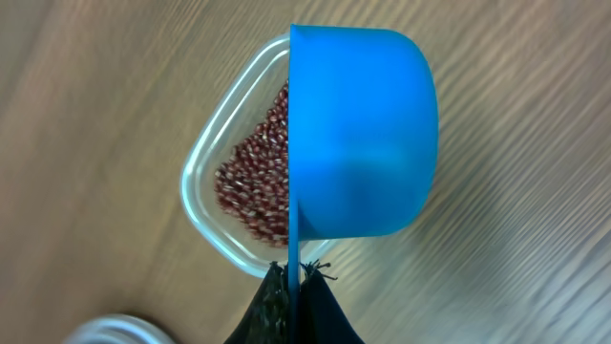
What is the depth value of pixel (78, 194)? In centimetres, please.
about 34.2 cm
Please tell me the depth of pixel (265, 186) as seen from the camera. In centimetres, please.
about 24.6 cm
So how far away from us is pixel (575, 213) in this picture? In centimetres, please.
about 22.7 cm
